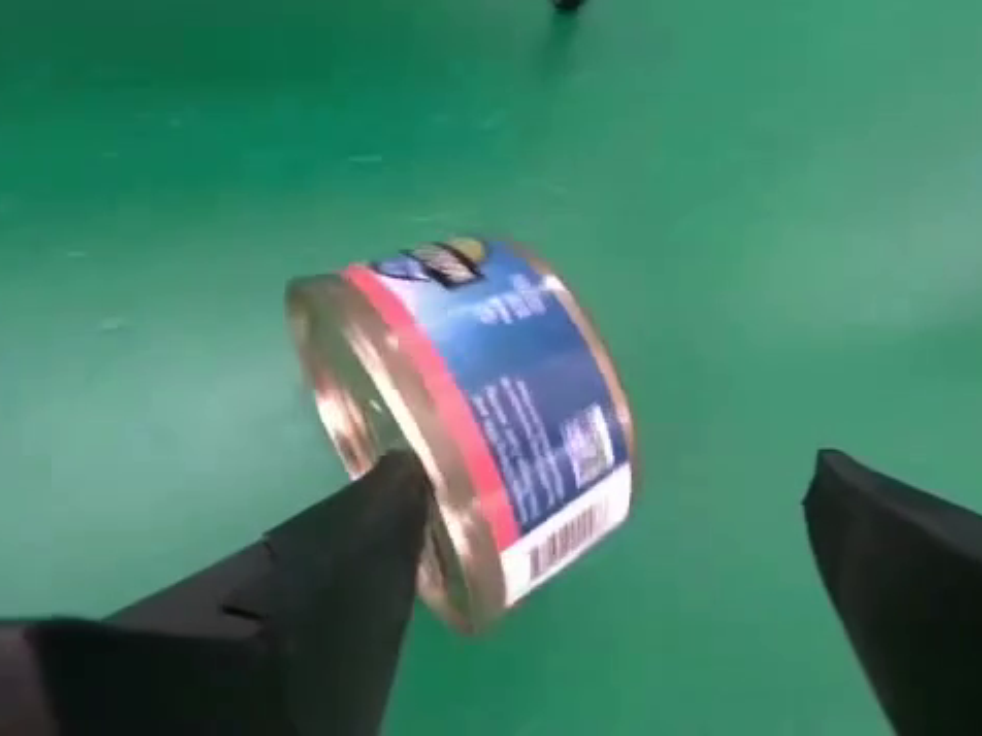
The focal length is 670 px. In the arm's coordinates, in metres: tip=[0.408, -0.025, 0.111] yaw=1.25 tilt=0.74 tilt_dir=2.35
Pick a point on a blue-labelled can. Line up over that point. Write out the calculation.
Blue-labelled can: at (475, 415)
Spot straight below the gripper: (572, 498)
Gap right in the image ≈ -0.021 m
Gap up in the image ≈ 0.012 m
Image right, in the arm's axes = (cos(yaw), sin(yaw)) = (cos(1.25), sin(1.25)) = (0.315, 0.949)
Image up, in the arm's axes = (-sin(yaw), cos(yaw)) = (-0.949, 0.315)
Move = gap right × image right + gap up × image up = -0.021 × (0.315, 0.949) + 0.012 × (-0.949, 0.315) = (-0.018, -0.016) m
New position = tip + move = (0.408, -0.025) + (-0.018, -0.016) = (0.390, -0.041) m
Length of the move = √((-0.018)² + (-0.016)²) = 0.024 m
Already lined up (within 0.02 m)? 0.024 ≥ 0.02, so no
